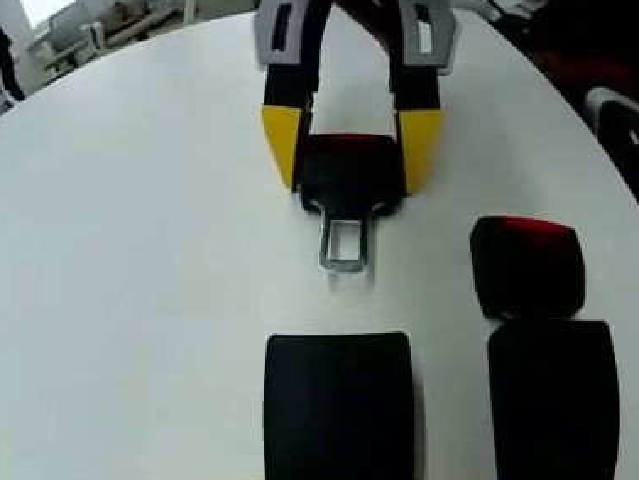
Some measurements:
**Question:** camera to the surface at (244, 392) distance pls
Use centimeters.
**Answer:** Around 13.6 centimeters

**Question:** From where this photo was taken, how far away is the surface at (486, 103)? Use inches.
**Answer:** Around 10.3 inches

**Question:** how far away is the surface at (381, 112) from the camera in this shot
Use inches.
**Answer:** Around 9.9 inches

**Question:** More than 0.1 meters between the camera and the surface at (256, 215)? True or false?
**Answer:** True

